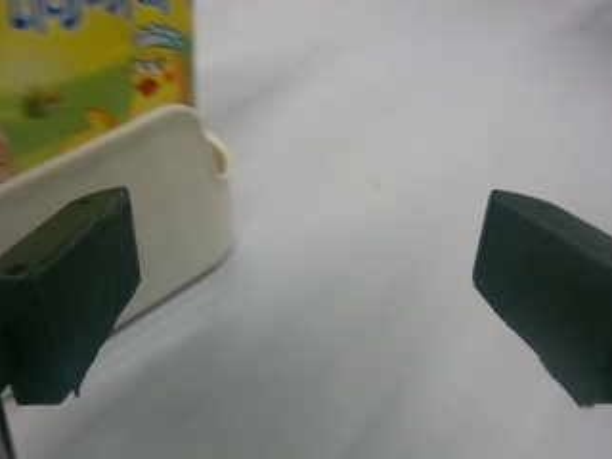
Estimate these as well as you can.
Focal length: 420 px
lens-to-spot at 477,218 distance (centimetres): 21.8
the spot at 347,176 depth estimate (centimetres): 24.3
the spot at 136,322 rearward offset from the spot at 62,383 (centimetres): 10.8
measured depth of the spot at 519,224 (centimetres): 8.5
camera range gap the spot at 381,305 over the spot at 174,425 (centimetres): 3.6
